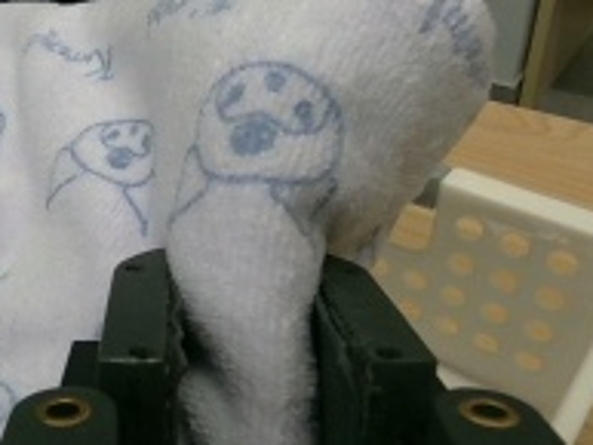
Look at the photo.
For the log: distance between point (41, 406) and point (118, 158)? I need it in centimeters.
5.7 cm

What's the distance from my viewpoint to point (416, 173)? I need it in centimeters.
10.1 cm

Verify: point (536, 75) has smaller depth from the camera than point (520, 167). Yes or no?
No

